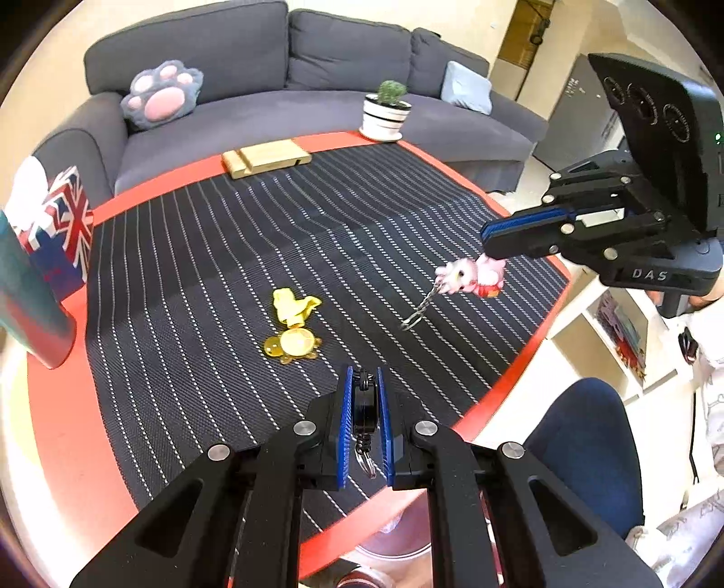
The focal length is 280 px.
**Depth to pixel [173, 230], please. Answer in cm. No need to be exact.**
Looks like 26 cm.

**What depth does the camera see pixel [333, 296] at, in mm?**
253 mm from the camera.

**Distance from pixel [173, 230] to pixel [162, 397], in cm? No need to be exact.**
Roughly 20 cm in a straight line.

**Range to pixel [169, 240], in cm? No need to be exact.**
Maybe 25 cm.

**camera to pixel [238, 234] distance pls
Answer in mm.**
277 mm or so.

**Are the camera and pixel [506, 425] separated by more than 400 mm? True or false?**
true

